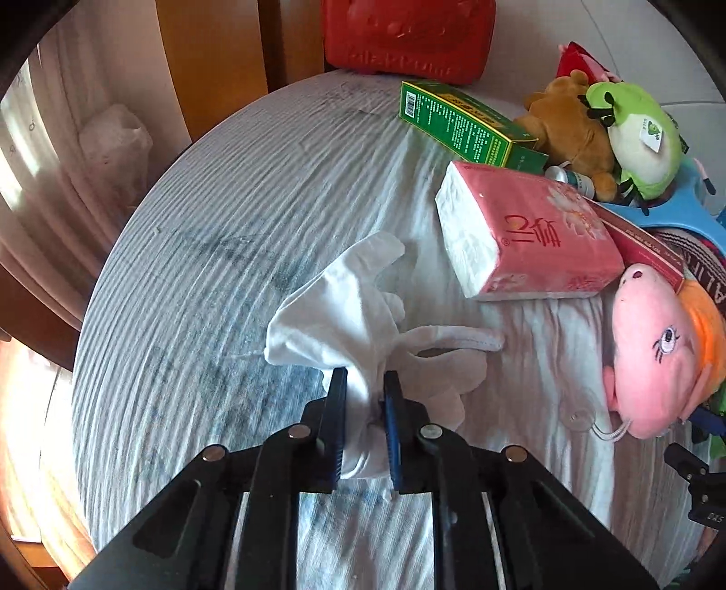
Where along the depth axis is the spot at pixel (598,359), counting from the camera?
139 millimetres
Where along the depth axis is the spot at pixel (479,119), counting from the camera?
192 millimetres
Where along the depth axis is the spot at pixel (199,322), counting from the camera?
146 millimetres
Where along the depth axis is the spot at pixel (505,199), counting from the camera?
131 millimetres
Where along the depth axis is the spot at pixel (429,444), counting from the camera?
72 millimetres
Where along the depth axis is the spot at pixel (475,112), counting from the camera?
198 millimetres
